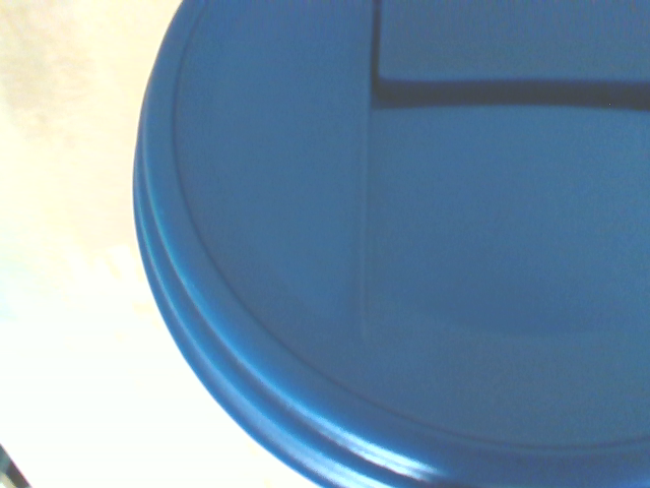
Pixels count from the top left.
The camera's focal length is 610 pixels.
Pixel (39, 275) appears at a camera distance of 0.352 meters.
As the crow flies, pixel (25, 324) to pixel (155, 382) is 0.088 meters.
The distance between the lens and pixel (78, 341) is 0.382 meters.
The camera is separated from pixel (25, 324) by 0.371 meters.
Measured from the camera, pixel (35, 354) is 0.384 meters away.
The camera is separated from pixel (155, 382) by 0.407 meters.
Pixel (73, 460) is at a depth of 0.441 meters.
